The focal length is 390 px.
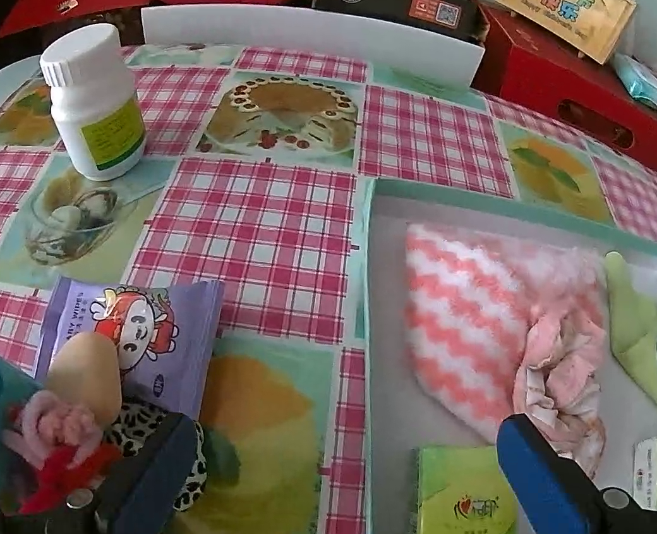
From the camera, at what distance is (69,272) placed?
0.192 m

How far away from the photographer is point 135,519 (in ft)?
0.207

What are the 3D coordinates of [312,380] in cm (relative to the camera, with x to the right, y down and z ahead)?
(-0.8, 5.3, 17.5)

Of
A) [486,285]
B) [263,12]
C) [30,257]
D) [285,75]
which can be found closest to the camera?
[486,285]

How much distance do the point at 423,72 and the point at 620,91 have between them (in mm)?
322

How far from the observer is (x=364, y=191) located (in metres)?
0.247

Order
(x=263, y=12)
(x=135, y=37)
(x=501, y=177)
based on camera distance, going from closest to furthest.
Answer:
1. (x=501, y=177)
2. (x=263, y=12)
3. (x=135, y=37)

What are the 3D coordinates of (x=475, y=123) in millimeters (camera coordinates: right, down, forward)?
(129, -132, 314)

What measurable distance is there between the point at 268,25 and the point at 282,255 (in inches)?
12.14

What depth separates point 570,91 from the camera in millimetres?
402

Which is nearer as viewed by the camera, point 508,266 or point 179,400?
point 179,400

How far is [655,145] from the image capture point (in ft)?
1.373

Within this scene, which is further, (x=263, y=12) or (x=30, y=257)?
(x=263, y=12)

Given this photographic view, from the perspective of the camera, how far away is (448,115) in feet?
1.028

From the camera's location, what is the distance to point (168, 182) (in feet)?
0.778

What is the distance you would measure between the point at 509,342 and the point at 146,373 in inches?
6.32

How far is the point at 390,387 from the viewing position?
0.565 ft

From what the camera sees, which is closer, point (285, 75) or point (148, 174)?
point (148, 174)

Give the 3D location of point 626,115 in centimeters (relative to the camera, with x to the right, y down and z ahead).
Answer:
(42.0, -23.4, 40.5)

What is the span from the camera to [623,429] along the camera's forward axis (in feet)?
0.558

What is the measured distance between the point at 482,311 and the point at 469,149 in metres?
0.174

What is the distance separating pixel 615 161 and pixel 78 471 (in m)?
0.512

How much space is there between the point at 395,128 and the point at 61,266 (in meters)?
0.257
